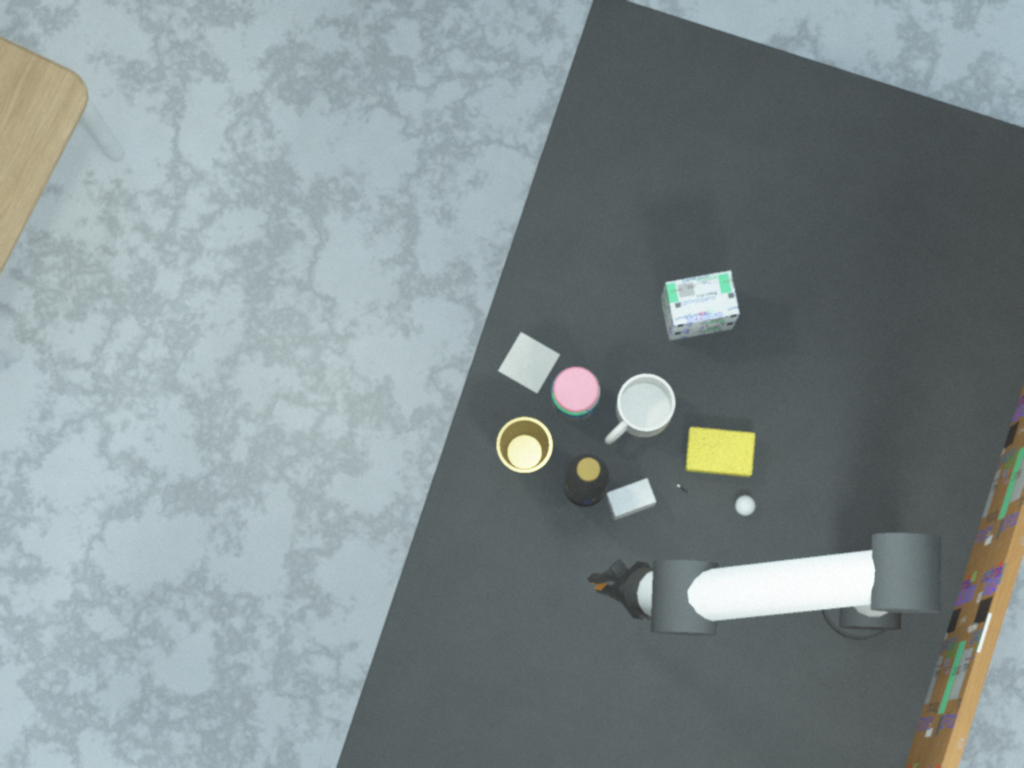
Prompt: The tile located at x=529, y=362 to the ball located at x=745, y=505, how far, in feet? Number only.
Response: 1.2

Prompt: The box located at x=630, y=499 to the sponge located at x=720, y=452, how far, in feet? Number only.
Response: 0.5

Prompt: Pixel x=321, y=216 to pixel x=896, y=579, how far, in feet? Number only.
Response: 5.7

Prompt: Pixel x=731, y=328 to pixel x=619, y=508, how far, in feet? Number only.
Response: 1.0

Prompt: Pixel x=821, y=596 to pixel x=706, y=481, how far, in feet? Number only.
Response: 1.9

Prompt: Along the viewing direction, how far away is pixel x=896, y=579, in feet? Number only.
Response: 11.4

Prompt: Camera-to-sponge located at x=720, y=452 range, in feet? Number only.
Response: 13.4

